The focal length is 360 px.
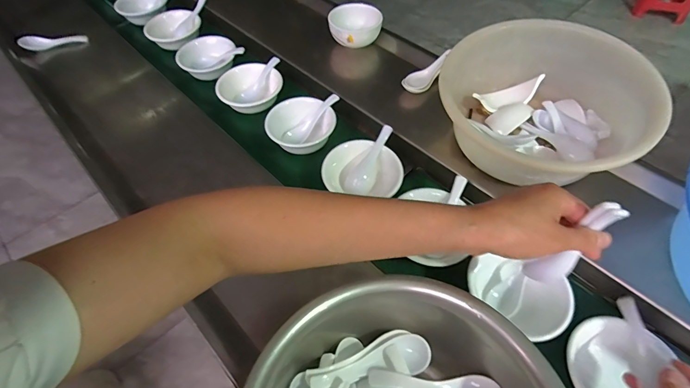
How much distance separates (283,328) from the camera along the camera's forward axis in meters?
0.310

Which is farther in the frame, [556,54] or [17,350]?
[556,54]

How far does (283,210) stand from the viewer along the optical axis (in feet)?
0.906

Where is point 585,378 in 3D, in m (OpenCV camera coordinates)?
(0.267, 0.204, 0.404)

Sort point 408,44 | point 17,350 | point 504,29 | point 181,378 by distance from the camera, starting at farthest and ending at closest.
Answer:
1. point 181,378
2. point 408,44
3. point 504,29
4. point 17,350

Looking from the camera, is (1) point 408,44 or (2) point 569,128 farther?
(1) point 408,44

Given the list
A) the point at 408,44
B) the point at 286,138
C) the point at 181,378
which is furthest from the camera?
the point at 181,378

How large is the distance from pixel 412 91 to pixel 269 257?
0.447m

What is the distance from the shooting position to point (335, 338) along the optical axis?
0.359 meters

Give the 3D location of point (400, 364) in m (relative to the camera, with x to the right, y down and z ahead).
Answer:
(0.053, 0.162, 0.347)

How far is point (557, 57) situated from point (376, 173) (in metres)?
0.320

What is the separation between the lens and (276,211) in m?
0.274

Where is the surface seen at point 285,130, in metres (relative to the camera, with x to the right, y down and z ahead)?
(-0.102, -0.107, 0.619)

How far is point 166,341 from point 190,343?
76 millimetres

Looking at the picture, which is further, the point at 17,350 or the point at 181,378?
the point at 181,378

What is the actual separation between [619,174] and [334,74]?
0.517 meters

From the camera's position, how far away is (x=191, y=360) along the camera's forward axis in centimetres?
124.1

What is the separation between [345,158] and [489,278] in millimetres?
263

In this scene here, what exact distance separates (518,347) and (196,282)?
0.264 metres

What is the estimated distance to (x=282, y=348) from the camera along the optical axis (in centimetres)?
30.9

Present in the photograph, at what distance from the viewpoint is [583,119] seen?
54.9 centimetres

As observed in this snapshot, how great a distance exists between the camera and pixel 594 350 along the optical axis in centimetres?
40.6

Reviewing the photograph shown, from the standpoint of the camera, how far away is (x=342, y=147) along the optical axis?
1.790 ft
